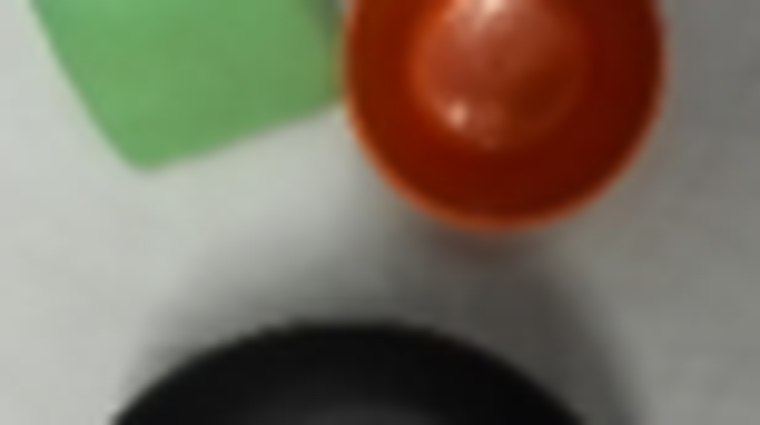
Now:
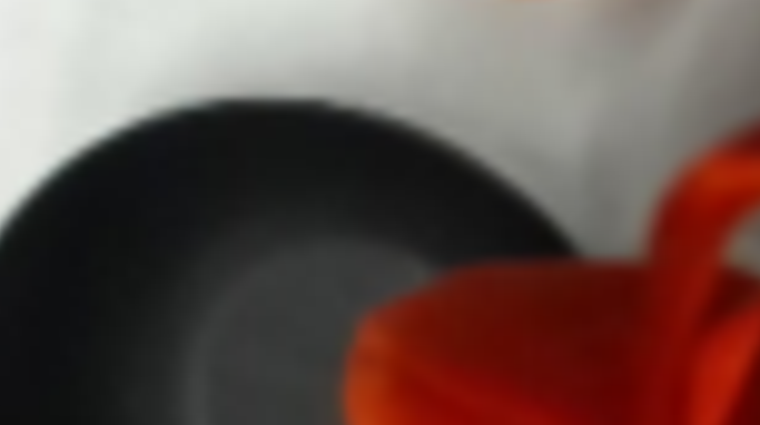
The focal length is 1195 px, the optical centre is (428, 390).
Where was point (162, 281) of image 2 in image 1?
out of view
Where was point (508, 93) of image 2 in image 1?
[470, 272]
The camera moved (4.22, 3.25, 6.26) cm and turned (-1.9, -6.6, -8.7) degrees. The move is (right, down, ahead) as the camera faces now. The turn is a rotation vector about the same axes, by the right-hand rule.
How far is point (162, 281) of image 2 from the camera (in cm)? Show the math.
In image 1: out of view, so can't triangulate
Depth by eye ≈ 32.1 cm
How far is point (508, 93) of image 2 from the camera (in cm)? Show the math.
In image 1: (470, 272)
Lens distortion: small
Without the rotation = (470, 272) rotated by (1.9, 6.6, 8.7) degrees = (630, 249)
Disparity in y = 249 - 93 = 156 px
Pixels from centre = 249 - 390 = -141 px
Depth = (focal length * move down - pixels from centre * move ahead) / disparity = (1195 * 3.25 - (-141) * 6.26) / 156 = (3883.75 - (-882.66)) / 156 = 4766.41 / 156 = 30.6 cm
